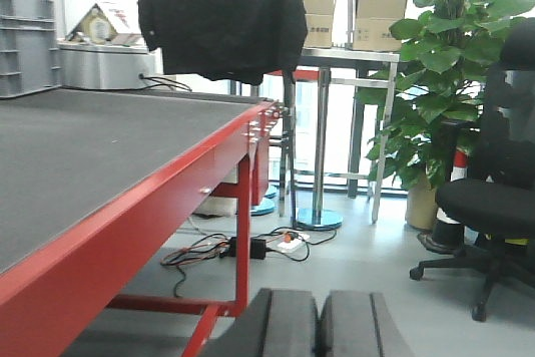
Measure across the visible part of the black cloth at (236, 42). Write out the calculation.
Physical size ≈ 55.2 cm
Edges: (146, 42), (303, 42)
Size in pixels = 303 - 146 = 157 px
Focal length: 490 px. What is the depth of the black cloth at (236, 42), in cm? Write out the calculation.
Distance from the camera = focal length · physical size / size in pixels = 490 · 55.2 / 157 = 172.3 cm
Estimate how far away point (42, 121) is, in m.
1.101
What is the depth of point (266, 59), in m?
1.696
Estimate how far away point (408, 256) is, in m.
2.512
